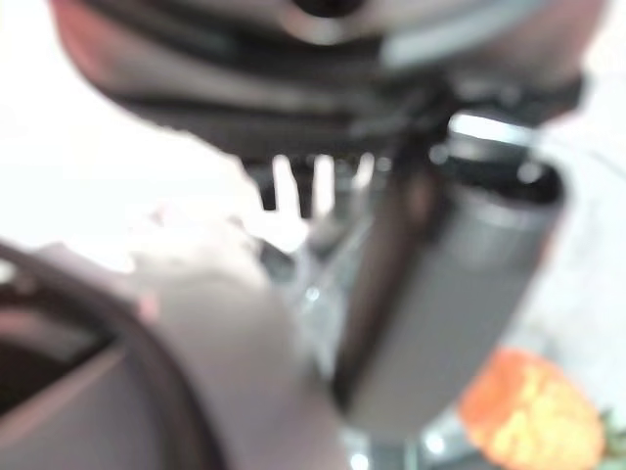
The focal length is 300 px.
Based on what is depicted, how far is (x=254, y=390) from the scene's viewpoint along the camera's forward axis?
0.073 m

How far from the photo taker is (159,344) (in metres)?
0.063

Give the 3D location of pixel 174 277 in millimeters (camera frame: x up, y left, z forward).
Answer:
(-10, 49, 95)

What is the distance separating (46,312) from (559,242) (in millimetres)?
342

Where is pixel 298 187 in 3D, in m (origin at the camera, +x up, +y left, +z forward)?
(0.028, 0.014, 0.142)

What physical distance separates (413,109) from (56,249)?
10.6cm

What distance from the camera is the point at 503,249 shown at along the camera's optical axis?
0.137 feet

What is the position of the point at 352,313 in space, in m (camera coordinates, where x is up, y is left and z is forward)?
(-0.016, -0.006, 0.070)

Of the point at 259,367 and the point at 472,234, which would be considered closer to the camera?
the point at 472,234

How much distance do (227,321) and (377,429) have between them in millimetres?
52

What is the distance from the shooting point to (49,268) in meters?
0.076

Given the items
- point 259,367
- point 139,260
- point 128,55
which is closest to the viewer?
point 128,55

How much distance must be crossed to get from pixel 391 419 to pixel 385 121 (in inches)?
2.90

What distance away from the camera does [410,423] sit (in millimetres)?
80

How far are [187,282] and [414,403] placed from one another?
7.4 cm

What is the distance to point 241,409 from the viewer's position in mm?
71

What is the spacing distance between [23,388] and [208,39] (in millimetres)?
100

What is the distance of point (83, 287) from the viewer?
7.0 centimetres

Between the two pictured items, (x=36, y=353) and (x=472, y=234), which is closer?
(x=472, y=234)

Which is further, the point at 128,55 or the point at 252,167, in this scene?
the point at 252,167

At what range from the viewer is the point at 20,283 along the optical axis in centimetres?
7.9

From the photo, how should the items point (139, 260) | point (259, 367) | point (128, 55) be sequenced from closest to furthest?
point (128, 55)
point (259, 367)
point (139, 260)

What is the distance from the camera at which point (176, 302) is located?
0.268 ft
